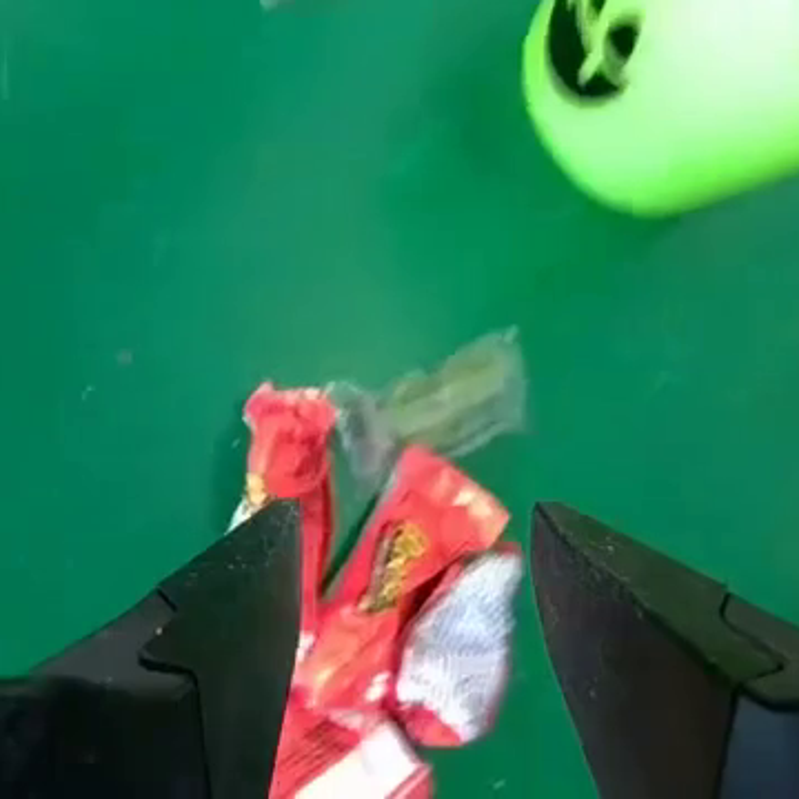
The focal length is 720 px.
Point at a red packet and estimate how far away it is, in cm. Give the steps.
Pixel: (440, 520)
Endpoints: (341, 711), (462, 474)
Apparent size = √((462 - 341)² + (711 - 474)²) = 266 px
True size ≈ 8.1 cm
Distance = focal length · true size / apparent size = 720 · 8.1 / 266 = 21.9 cm
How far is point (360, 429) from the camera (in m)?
0.239
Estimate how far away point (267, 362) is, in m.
0.236
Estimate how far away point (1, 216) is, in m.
0.216
